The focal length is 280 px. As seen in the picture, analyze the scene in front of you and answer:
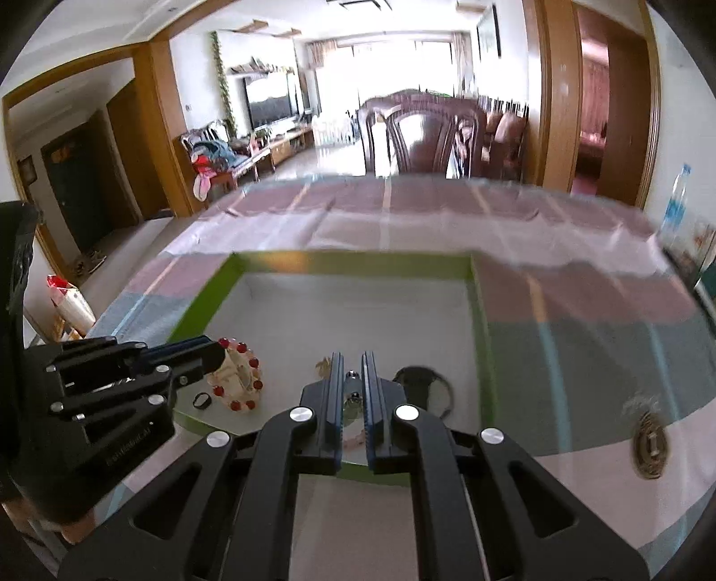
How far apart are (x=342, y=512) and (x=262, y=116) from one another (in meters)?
4.71

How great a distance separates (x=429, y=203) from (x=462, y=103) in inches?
21.04

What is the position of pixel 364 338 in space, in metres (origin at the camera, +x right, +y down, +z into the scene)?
(0.011, 0.051, 0.286)

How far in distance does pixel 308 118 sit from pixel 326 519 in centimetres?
559.9

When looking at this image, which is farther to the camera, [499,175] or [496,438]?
[499,175]

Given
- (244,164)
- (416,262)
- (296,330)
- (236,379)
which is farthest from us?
(244,164)

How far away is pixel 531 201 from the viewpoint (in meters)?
0.50

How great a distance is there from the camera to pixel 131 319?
1.172ft

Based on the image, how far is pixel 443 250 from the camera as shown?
39.6 cm

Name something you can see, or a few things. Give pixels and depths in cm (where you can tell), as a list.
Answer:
- wooden chair (421,139): 82.9 cm
- black watch (421,380): 20.8 cm
- green box (481,322): 19.6 cm
- red-and-white bead bracelet (240,380)

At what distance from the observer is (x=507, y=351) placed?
0.25 meters

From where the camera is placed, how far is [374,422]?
7.8cm

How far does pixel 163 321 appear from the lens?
346 mm

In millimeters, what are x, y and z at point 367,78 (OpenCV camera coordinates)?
(262, -4078, 4148)

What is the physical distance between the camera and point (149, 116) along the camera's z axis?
1965 mm

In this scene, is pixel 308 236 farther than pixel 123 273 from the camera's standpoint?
No

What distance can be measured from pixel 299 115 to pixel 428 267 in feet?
17.40

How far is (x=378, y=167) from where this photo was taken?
0.93 metres
